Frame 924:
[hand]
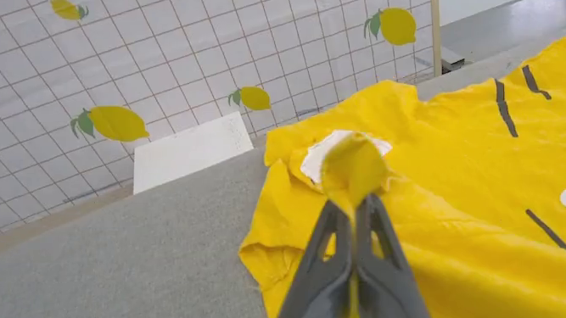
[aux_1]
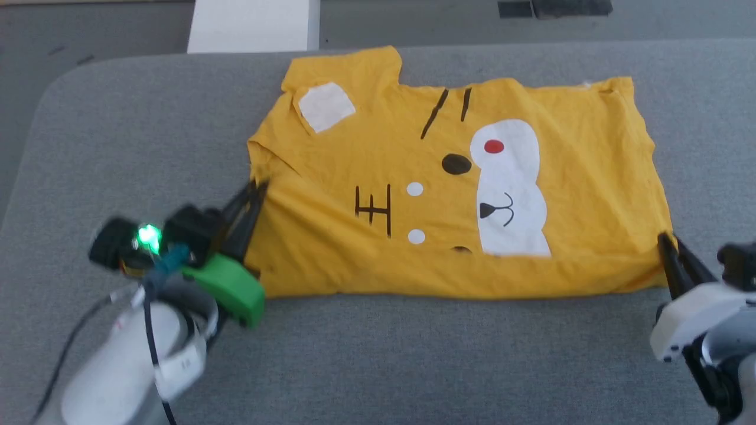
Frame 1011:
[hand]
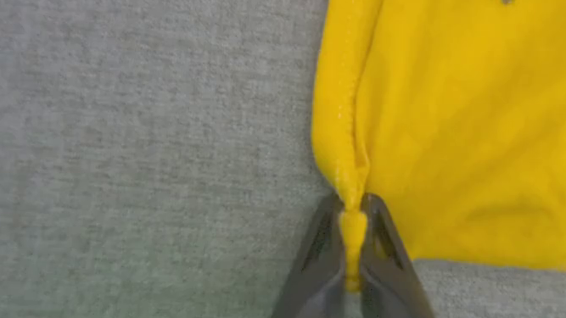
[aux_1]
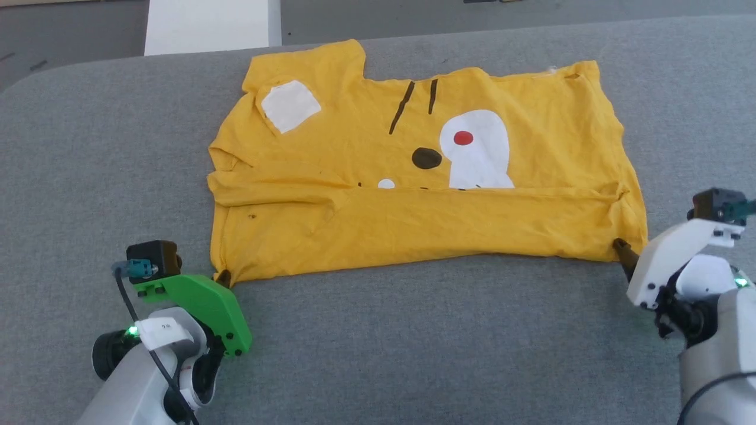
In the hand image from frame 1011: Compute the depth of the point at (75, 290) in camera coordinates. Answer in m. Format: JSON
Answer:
{"result_m": 0.10}
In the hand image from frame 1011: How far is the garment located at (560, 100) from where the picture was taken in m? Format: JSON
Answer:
{"result_m": 0.10}
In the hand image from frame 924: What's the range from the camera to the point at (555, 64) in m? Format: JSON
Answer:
{"result_m": 0.33}
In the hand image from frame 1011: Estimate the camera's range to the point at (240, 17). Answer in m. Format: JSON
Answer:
{"result_m": 0.11}
